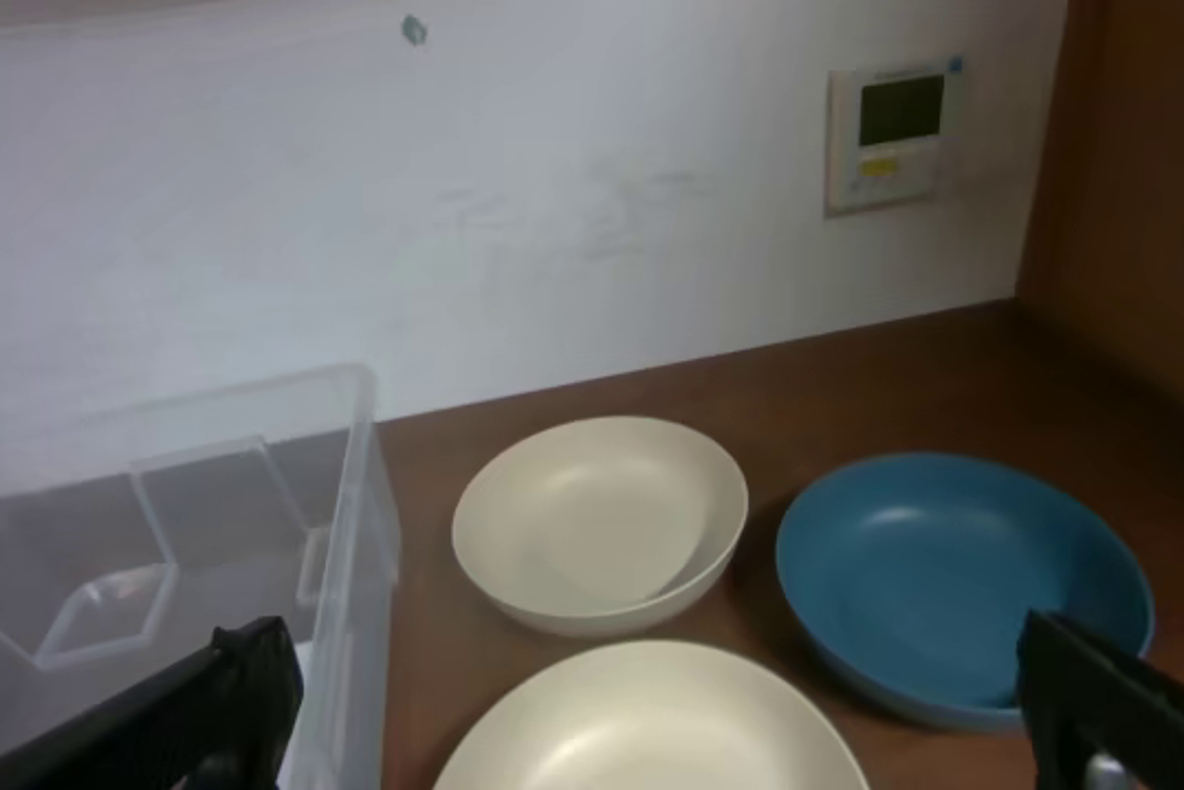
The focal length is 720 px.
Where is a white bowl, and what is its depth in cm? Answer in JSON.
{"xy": [604, 509], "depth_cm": 55.6}
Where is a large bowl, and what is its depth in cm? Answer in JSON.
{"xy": [932, 542], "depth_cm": 49.3}
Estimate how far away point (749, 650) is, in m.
0.437
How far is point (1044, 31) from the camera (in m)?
0.650
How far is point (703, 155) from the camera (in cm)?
64.1
